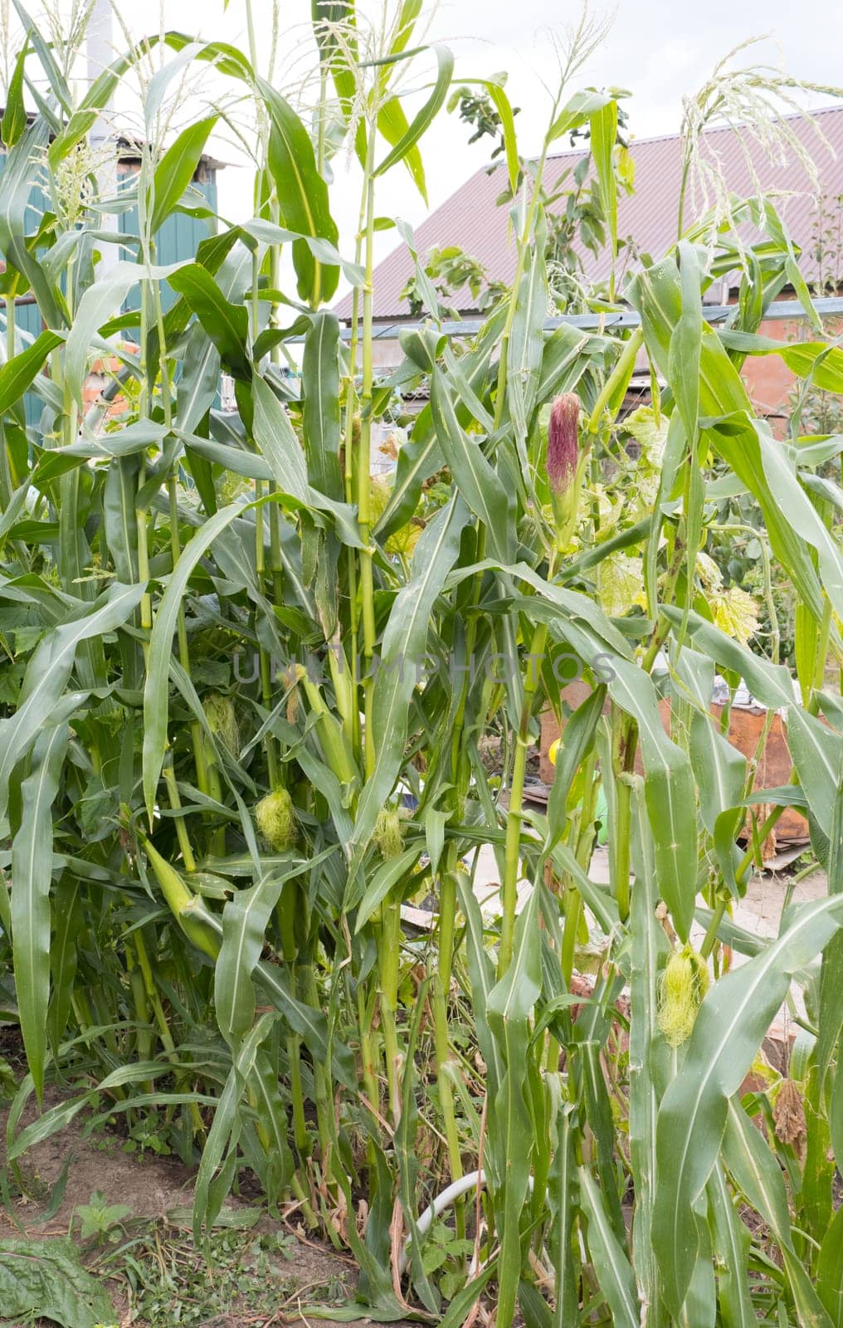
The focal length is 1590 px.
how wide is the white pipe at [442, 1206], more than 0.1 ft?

No

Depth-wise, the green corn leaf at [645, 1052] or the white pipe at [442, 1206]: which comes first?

The green corn leaf

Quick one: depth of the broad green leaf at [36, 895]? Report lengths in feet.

7.0 ft

